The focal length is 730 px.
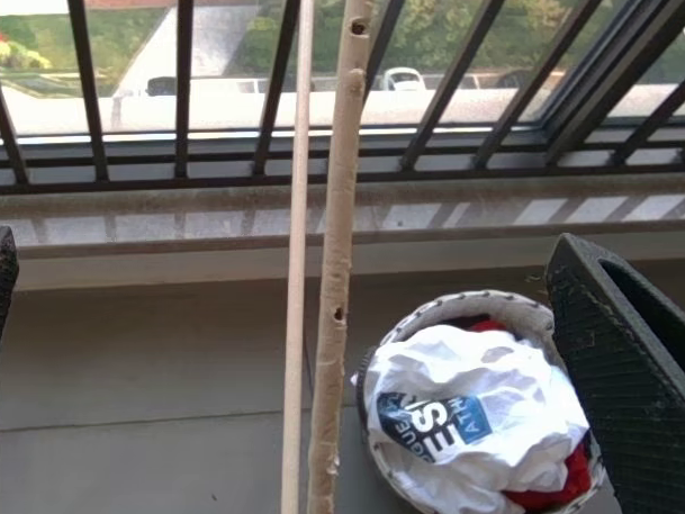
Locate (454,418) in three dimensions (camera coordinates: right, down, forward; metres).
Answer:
(0.145, 0.218, 1.009)

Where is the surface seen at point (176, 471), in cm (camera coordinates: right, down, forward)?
(-30.3, 39.0, 128.2)

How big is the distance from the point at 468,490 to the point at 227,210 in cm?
56.9

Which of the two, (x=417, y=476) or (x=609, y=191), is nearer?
(x=417, y=476)

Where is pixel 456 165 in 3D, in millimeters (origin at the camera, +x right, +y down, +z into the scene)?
(182, -152, 1278)

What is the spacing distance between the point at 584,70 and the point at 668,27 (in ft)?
0.496

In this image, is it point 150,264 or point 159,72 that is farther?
point 150,264

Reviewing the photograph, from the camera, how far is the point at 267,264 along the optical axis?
4.406 ft

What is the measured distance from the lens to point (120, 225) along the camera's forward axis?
1.158 m

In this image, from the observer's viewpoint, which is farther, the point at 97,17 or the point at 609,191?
the point at 609,191

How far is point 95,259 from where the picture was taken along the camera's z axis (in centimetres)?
122.4

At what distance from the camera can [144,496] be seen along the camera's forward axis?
125.2 cm

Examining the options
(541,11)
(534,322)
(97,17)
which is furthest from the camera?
(534,322)

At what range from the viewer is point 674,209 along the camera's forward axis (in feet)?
4.629

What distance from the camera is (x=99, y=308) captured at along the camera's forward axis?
1.346 metres

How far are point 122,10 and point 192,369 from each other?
2.322 feet

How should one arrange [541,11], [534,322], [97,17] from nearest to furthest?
[97,17] → [541,11] → [534,322]

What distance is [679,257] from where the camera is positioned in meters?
1.612

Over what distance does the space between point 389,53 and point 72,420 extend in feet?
2.731

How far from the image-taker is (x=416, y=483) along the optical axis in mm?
1031

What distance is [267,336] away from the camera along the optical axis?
140.9 cm

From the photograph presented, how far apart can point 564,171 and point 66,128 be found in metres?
0.839

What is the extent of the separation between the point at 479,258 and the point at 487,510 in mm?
573
